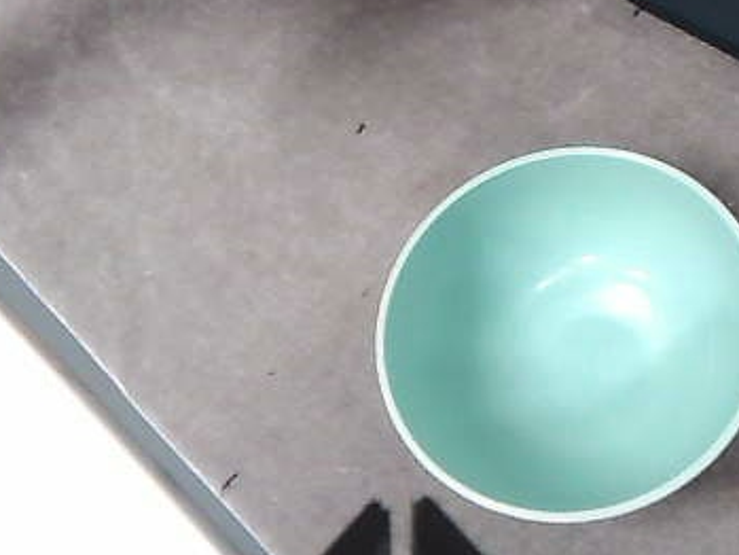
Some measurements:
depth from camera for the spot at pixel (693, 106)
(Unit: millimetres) 358 millimetres
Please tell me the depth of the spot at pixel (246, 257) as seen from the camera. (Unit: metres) 0.412 metres
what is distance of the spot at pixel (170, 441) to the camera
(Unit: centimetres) 39.2 centimetres
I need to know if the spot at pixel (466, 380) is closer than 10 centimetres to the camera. no
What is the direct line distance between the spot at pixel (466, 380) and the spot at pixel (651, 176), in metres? 0.094 metres
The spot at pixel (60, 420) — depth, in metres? 0.421 metres
